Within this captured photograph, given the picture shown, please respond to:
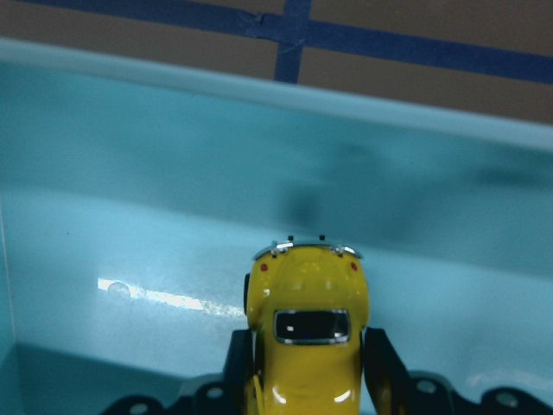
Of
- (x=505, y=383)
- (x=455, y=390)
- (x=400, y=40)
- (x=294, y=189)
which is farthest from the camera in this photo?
(x=505, y=383)

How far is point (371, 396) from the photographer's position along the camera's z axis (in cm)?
13.4

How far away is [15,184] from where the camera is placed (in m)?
0.195

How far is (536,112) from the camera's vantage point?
0.161 meters

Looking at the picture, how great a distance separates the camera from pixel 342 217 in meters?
0.183

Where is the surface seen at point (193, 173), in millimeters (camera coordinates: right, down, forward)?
(-38, -16, 183)

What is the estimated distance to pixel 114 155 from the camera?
18.4cm

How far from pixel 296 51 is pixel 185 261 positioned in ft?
0.366

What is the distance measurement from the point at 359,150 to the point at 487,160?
53 millimetres

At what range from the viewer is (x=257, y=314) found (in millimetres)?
147

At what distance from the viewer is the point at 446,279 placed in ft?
0.619

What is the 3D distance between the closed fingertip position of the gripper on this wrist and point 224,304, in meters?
0.061

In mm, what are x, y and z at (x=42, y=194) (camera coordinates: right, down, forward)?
(-115, -7, 195)

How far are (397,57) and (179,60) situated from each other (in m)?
0.090

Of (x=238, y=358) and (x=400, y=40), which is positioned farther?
(x=400, y=40)

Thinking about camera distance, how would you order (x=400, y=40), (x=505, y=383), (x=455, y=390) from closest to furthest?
(x=455, y=390) < (x=400, y=40) < (x=505, y=383)

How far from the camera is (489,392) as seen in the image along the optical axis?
4.41 inches

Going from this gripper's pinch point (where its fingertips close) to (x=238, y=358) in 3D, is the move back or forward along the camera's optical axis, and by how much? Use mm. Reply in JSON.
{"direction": "back", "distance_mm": 33}

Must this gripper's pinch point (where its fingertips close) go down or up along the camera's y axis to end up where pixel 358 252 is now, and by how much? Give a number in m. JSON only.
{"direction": "up", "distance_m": 0.037}

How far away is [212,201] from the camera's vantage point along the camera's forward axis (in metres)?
0.187

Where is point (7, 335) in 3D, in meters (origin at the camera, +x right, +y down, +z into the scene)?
(-0.152, 0.072, 0.224)

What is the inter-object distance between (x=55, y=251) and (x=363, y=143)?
6.39 inches

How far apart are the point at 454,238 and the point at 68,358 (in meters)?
0.217

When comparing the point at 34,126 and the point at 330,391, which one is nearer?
the point at 330,391

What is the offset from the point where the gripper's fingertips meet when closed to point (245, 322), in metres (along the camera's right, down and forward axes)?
(-0.029, 0.002, 0.049)

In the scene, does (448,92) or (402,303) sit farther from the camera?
(402,303)

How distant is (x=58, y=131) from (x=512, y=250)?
0.212 metres
